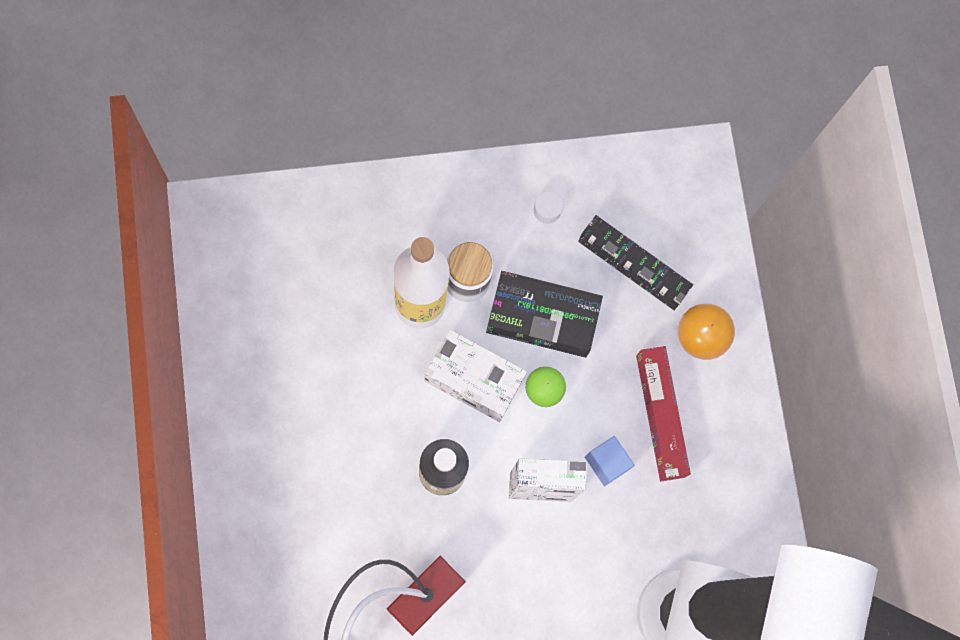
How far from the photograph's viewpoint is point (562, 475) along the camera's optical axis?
72.82 inches

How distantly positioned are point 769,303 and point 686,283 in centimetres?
71.3

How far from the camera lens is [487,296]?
2.08 m

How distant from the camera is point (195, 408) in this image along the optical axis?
2018 millimetres

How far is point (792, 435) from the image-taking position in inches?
104.99

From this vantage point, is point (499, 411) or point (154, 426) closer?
point (154, 426)

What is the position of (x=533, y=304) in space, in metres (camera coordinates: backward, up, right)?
(-2.027, 0.023, 0.078)

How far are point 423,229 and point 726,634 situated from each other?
0.78 meters

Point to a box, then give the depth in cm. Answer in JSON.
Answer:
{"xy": [544, 314], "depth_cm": 202.4}

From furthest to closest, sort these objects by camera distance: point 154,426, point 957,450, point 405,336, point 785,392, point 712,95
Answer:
point 712,95
point 785,392
point 405,336
point 957,450
point 154,426

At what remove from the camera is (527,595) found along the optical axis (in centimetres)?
198.2

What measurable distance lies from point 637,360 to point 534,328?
16.8cm

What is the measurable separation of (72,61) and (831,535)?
1.77m

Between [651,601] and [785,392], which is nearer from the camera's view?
[651,601]

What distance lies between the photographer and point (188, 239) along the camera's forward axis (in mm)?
2075

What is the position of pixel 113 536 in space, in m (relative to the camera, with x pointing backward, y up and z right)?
(-2.640, -0.413, -0.699)

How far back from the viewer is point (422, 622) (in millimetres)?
1861

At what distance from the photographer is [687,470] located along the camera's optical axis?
78.28 inches
